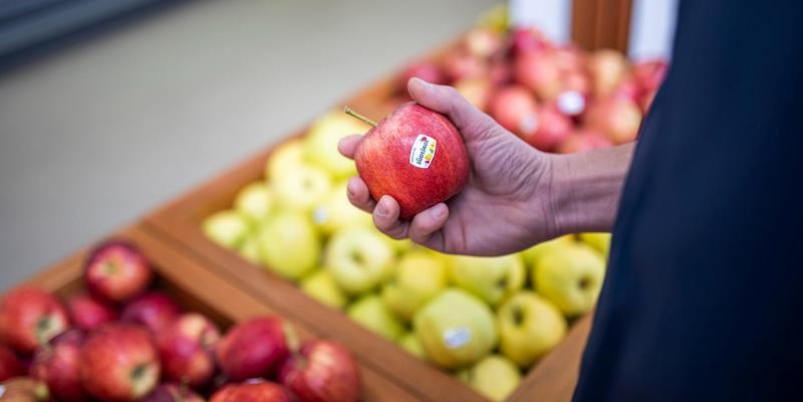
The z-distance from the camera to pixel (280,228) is 1.055 metres.
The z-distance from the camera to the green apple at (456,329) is 0.920 metres.
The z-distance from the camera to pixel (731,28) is 0.538 metres.
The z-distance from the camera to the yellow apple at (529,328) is 0.939 metres.
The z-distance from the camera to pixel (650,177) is 0.575 metres.
